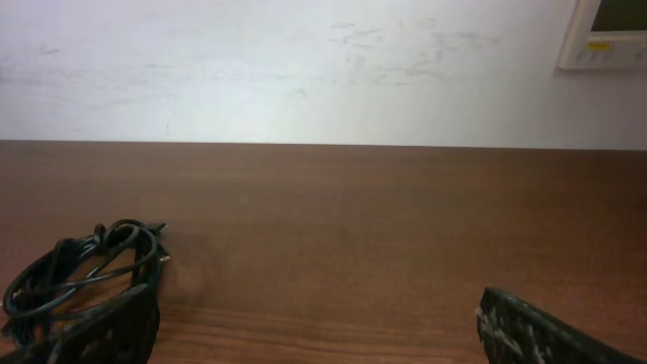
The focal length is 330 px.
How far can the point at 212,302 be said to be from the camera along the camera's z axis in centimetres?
30.7

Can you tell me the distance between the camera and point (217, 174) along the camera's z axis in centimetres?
52.6

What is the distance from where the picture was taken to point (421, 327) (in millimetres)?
282

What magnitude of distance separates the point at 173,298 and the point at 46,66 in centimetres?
55.9

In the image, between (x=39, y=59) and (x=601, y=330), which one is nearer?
(x=601, y=330)

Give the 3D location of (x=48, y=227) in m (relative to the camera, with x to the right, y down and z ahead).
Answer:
(-0.347, 0.058, 0.410)

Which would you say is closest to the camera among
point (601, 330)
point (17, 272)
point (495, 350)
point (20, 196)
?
point (495, 350)

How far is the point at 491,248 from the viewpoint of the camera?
0.368m

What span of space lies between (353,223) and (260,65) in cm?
32.7

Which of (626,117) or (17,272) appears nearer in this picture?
(17,272)

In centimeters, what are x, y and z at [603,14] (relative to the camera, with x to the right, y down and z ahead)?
(40.5, -24.2, 47.9)

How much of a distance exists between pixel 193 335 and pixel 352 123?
436 mm

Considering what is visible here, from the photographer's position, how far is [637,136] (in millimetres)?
577

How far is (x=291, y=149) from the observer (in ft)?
2.000

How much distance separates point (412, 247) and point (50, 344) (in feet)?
1.140

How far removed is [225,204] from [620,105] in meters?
0.658

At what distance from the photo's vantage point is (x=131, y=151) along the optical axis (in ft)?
2.004

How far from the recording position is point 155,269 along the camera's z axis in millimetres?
324

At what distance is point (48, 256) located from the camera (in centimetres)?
32.7

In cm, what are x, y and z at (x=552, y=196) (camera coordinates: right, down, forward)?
(31.7, 2.0, 45.8)

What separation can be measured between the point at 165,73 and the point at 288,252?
42.3 centimetres

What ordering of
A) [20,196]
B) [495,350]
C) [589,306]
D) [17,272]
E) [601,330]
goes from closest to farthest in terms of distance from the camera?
[495,350] → [601,330] → [589,306] → [17,272] → [20,196]

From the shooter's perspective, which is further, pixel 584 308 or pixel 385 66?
pixel 385 66
